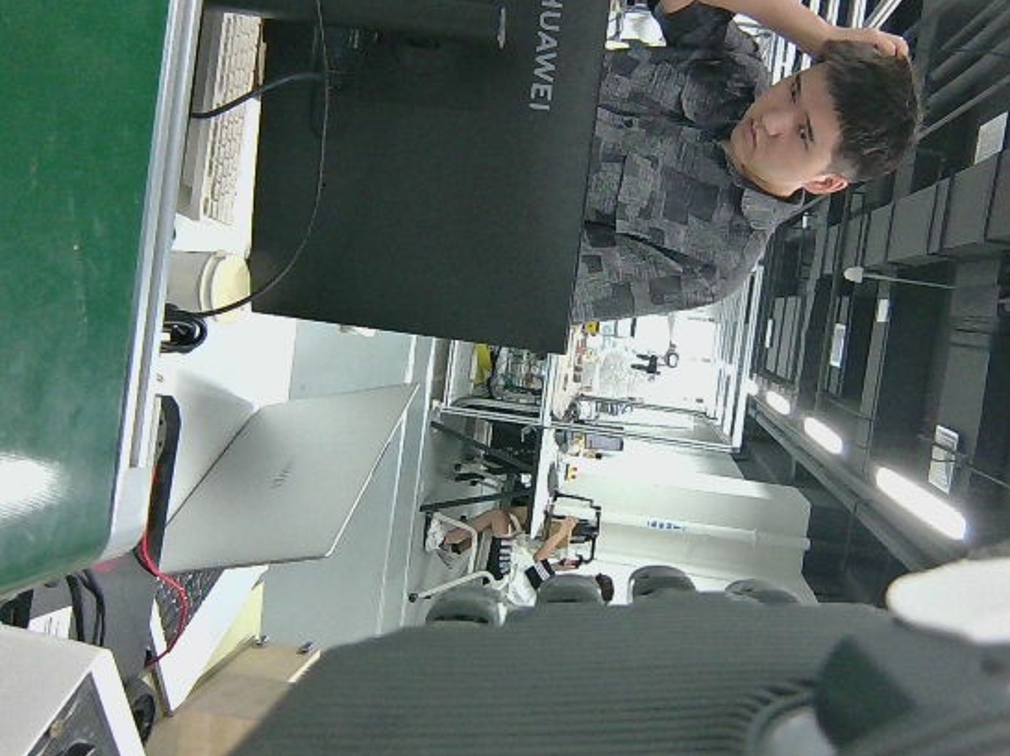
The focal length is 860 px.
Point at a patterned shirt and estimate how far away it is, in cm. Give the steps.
Position in the image: (679, 228)
Edge pixels: (677, 309), (716, 8)
Apparent size = √((716 - 677)² + (309 - 8)²) = 304 px
Actual size ≈ 38.9 cm
Distance = focal length × actual size / apparent size = 860 × 38.9 / 304 = 110.0 cm
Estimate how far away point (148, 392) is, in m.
0.375
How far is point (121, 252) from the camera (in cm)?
33.7
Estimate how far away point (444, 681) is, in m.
0.095
